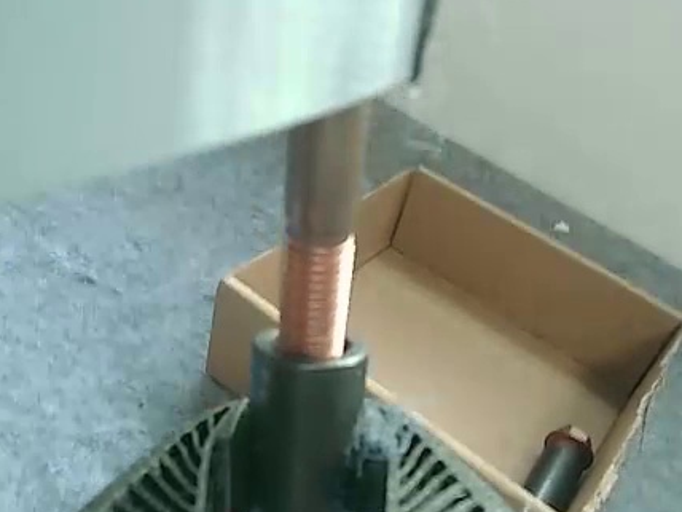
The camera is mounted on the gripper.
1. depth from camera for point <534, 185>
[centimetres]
51.5 cm
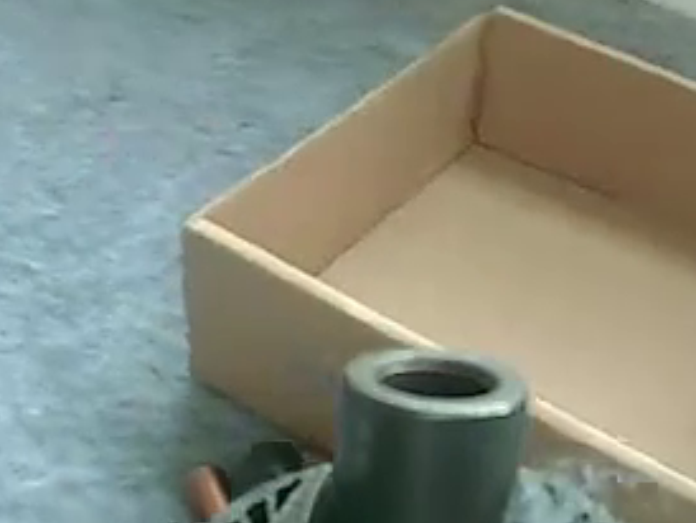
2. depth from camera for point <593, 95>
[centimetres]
36.1 cm
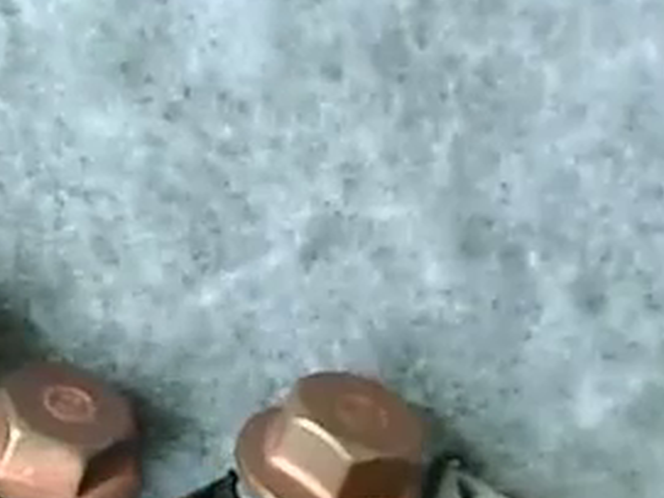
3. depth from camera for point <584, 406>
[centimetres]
11.6 cm
